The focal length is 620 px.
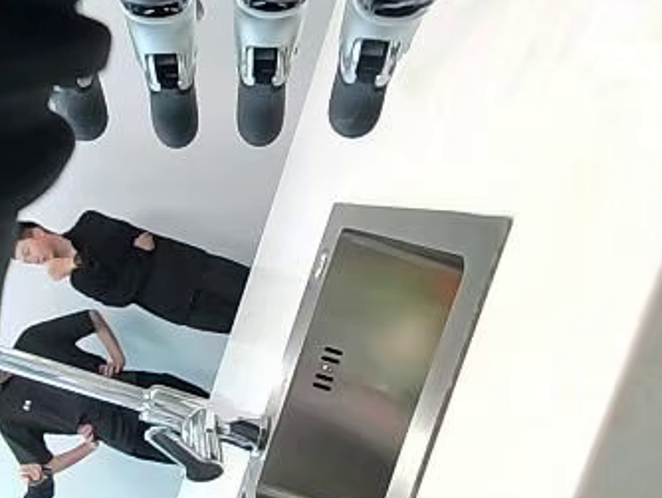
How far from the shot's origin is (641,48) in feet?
0.901

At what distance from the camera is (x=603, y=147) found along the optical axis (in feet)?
0.914

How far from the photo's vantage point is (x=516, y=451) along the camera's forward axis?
0.891ft

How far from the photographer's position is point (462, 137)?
41.3cm

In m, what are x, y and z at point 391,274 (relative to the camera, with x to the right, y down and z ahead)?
(0.054, 0.024, 0.615)

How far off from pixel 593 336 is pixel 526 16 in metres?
0.207

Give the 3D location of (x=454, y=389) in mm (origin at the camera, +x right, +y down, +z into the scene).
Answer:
(58, 68, 326)

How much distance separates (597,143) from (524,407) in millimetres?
111

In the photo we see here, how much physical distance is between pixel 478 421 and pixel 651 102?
0.147 metres

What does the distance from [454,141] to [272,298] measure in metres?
0.528

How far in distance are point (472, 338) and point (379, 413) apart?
329 mm

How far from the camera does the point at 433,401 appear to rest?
1.098 ft

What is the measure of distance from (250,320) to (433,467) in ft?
2.413

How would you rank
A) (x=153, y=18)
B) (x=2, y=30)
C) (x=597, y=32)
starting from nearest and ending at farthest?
(x=2, y=30), (x=153, y=18), (x=597, y=32)

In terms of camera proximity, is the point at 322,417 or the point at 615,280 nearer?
the point at 615,280

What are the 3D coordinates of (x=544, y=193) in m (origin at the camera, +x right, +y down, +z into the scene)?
(0.093, -0.026, 0.307)

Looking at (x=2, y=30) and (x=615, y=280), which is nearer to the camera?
(x=2, y=30)

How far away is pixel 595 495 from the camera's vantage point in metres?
0.239

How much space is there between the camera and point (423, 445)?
331 mm

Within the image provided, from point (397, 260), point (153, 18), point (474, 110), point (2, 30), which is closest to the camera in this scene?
point (2, 30)

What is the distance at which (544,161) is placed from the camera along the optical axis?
315mm

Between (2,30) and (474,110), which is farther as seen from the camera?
(474,110)

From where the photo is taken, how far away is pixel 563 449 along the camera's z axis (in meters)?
0.248
